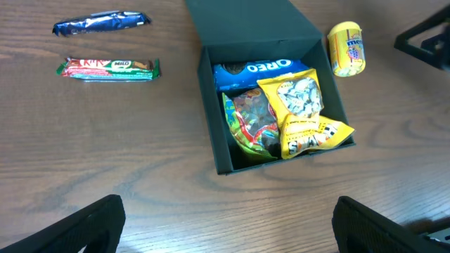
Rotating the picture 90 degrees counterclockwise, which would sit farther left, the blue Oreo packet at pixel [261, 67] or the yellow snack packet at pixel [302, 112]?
The blue Oreo packet

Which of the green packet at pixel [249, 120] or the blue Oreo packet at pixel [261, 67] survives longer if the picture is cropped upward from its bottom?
The blue Oreo packet

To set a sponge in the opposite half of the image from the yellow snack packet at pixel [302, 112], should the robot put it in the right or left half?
Left

